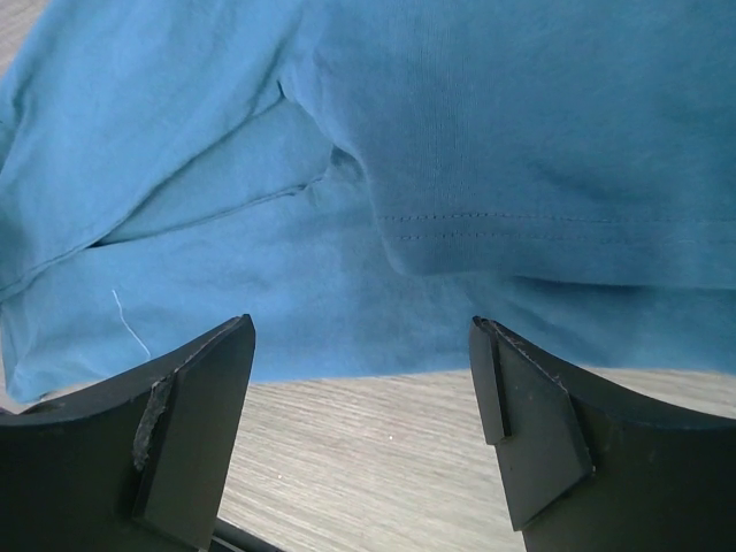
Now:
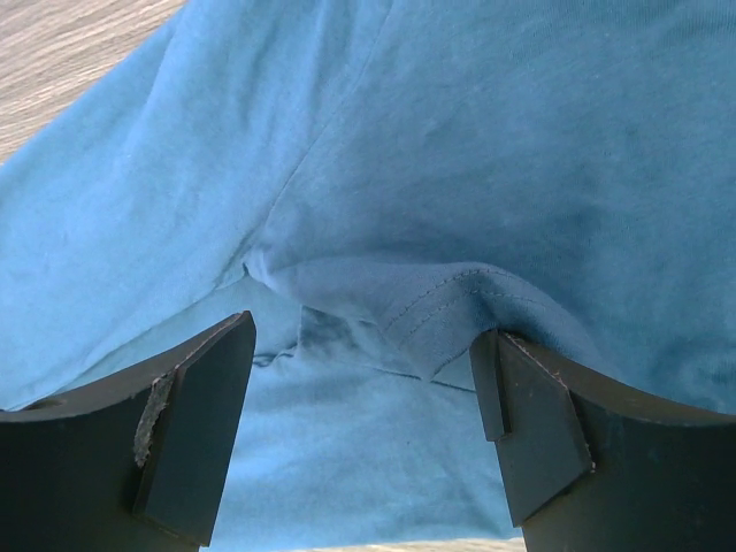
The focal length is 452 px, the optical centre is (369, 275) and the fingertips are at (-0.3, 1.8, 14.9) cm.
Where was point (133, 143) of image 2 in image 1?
out of view
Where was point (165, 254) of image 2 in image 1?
[204, 83]
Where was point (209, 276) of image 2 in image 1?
[244, 97]
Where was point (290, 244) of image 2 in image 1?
[320, 55]
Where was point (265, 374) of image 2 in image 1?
[297, 203]
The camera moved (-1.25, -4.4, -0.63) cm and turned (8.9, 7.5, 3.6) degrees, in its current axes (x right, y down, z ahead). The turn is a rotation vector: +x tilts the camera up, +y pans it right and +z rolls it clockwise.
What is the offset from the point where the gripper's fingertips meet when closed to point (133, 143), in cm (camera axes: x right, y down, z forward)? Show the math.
In image 1: out of view, so can't triangulate
Depth: about 21.2 cm
Right of the camera: about -11.2 cm
Down from the camera: about -6.3 cm
From the fingertips = (right, down, depth) - fingertips = (-11.2, -6.3, 21.2) - (-0.3, 1.8, 14.9) = (-10.9, -8.1, 6.3) cm
Between the fingers? no
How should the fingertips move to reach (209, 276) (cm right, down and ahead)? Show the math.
In image 1: (244, 97)
Lens distortion: small
With the camera's turn undone = (244, 97) rotated by (-8.9, -7.5, -3.6) degrees = (176, 178)
Disparity in y = 178 - 276 = -98 px
Pixels from centre = 178 - 275 = -97 px
Depth = (focal length * move down - pixels from centre * move ahead) / disparity = (452 * (-4.4) - (-97) * (-0.63)) / (-98) = (-1988.8 - 61.11) / (-98) = -2049.91 / (-98) = 20.9 cm
Right of the camera = (x - centre x) * depth / focal length = (209 - 369) * 20.9 / 452 = -7.4 cm
Down from the camera = (y - centre y) * depth / focal length = (276 - 275) * 20.9 / 452 = 0.0 cm
From the fingertips = (right, down, depth) - fingertips = (-7.4, 0.0, 20.9) - (-0.3, 1.8, 14.9) = (-7.1, -1.8, 6.0) cm
Between the fingers? no
